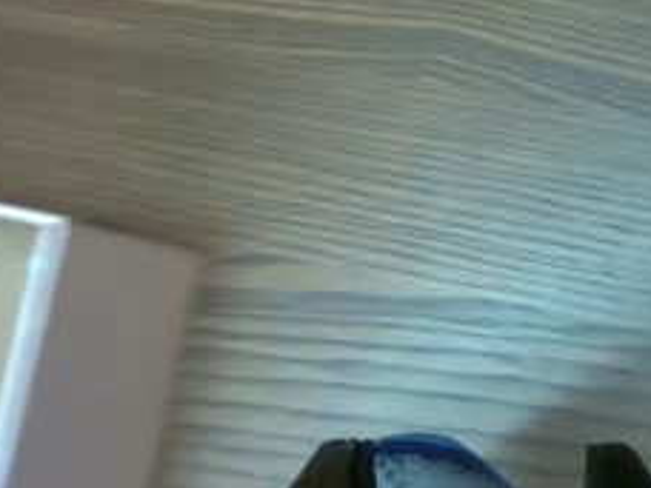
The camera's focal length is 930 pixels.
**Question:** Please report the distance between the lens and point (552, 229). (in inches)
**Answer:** Depth: 13.6in.

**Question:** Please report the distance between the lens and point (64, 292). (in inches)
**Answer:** Depth: 11.6in.

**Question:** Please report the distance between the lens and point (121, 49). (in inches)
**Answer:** Depth: 16.0in.

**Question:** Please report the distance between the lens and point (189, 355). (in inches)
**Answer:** Depth: 15.0in.

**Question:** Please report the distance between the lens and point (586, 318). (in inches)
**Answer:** Depth: 13.3in.

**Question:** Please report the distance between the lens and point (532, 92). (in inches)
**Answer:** Depth: 14.0in.

